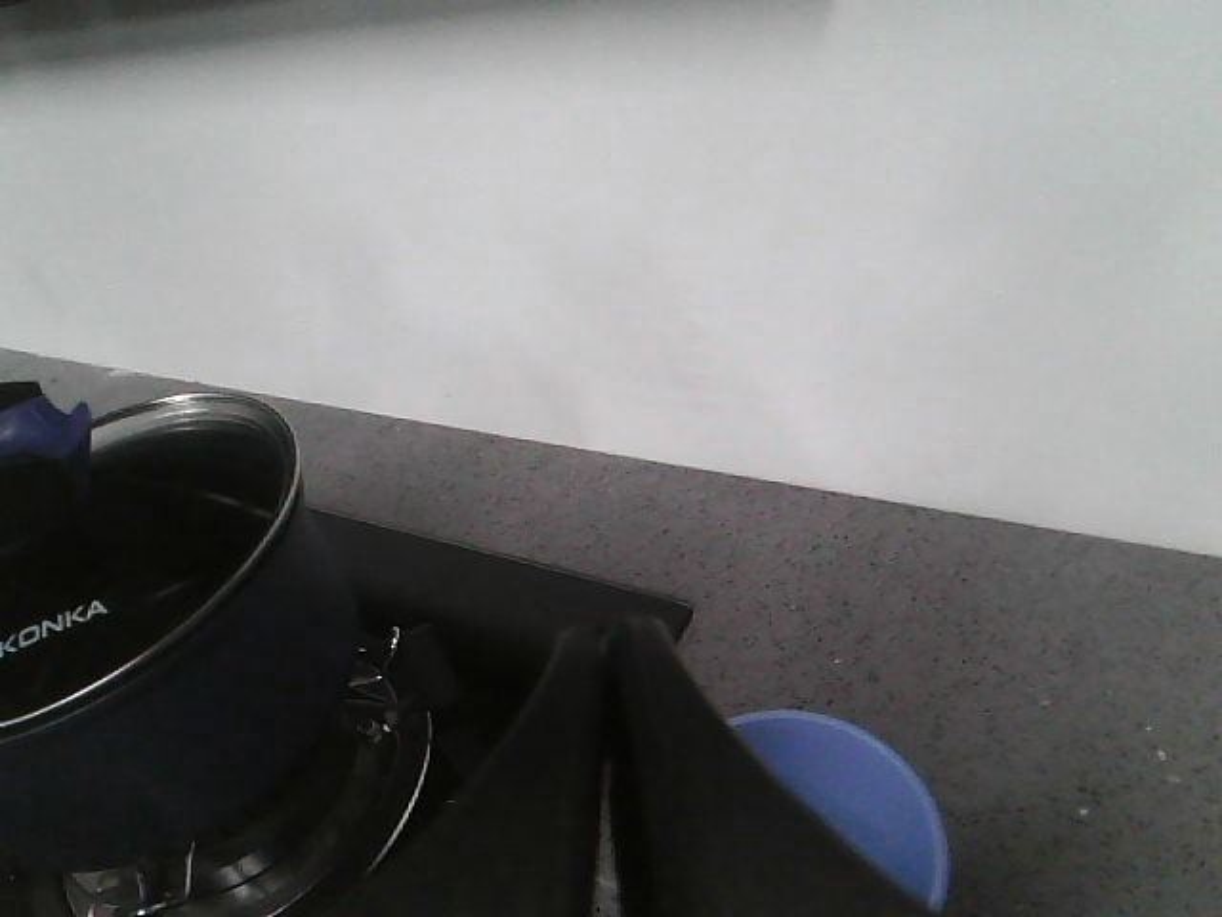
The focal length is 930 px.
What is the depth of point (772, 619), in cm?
45.1
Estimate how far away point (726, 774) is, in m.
0.079
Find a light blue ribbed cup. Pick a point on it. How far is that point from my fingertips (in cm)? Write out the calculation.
Where the fingertips would meet: at (623, 692), depth: about 11.7 cm
Light blue ribbed cup: at (833, 765), depth: about 27.7 cm
Ahead = object depth - fingertip depth = 27.7 - 11.7 = 16.0 cm
Right of the fingertips: about 6.3 cm
Down from the fingertips: about 6.4 cm
Total distance = sqrt(ahead^2 + right^2 + down^2) = sqrt(16.0^2 + 6.3^2 + 6.4^2) = 18.3 cm
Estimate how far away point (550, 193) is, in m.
0.491
